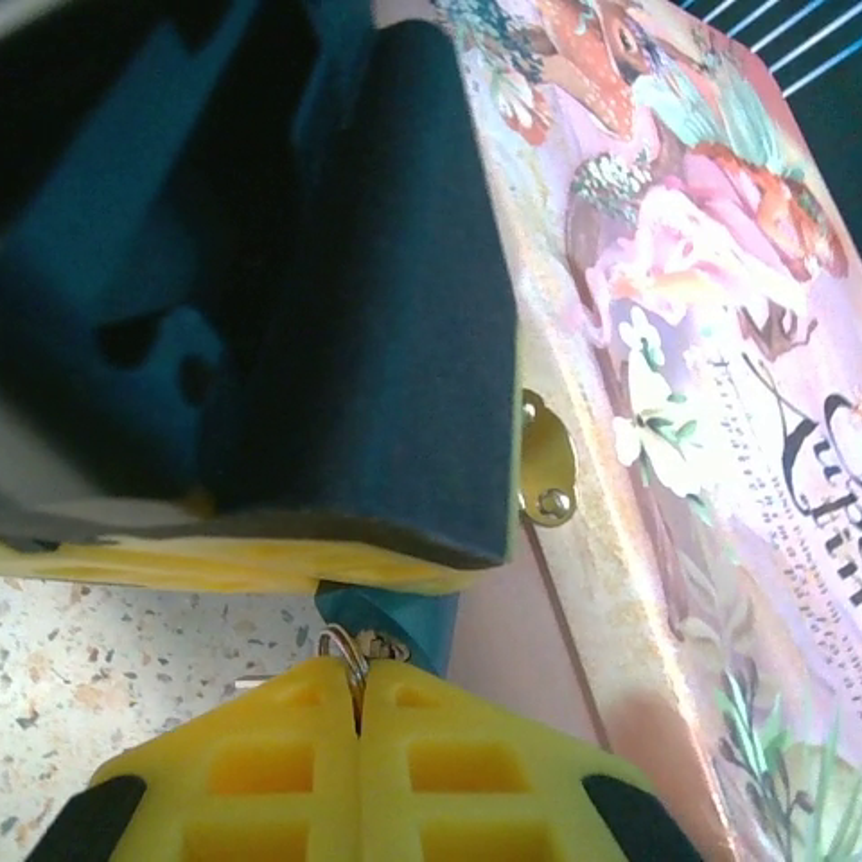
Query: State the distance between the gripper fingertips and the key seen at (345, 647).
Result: 0.8 centimeters.
